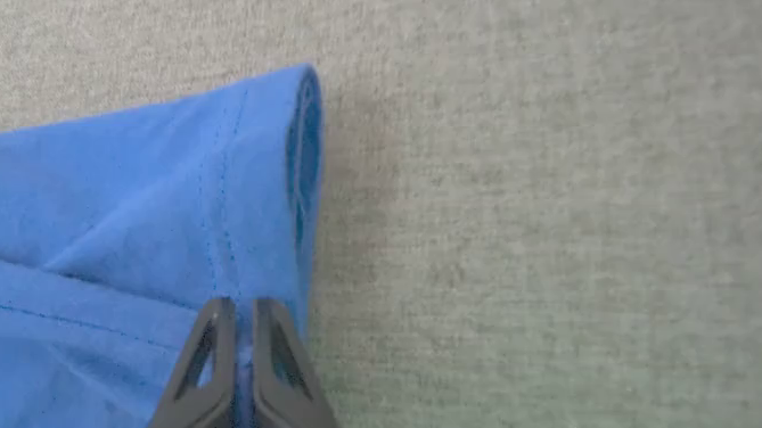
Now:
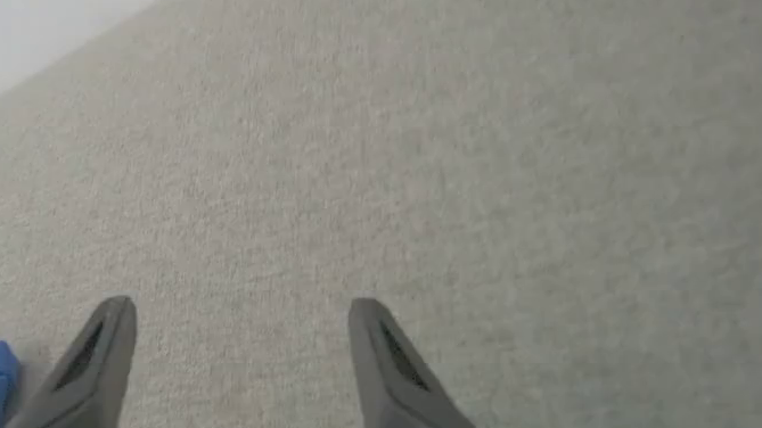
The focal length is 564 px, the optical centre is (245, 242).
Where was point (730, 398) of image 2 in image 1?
[754, 278]
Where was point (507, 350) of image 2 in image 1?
[492, 192]
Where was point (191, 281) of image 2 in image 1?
[110, 76]
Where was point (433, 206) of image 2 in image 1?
[430, 8]
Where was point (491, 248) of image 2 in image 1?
[495, 67]
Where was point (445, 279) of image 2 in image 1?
[430, 100]
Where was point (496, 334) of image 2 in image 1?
[481, 172]
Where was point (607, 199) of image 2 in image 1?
[654, 21]
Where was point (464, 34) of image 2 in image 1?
out of view
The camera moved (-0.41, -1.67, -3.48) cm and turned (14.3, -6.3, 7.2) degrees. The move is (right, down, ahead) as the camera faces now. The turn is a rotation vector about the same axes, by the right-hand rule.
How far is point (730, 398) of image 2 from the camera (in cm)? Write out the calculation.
In image 1: (754, 278)
Lens distortion: too large to triangulate
Depth ≈ 11.5 cm
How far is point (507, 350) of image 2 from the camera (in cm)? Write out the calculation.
In image 1: (492, 192)
Lens distortion: small
Corrected for the turn = (492, 192) rotated by (-14.3, 6.3, -7.2) degrees = (571, 298)
Parallax in x = 571 - 507 = 64 px
Pixels from centre = 571 - 245 = 326 px
Depth = (focal length × move right - pixels from centre × move ahead) / parallax = (564 × (-0.41) - 326 × (-3.48)) / 64 = (-231.24 - (-1134.48)) / 64 = 903.24 / 64 = 14.1 cm
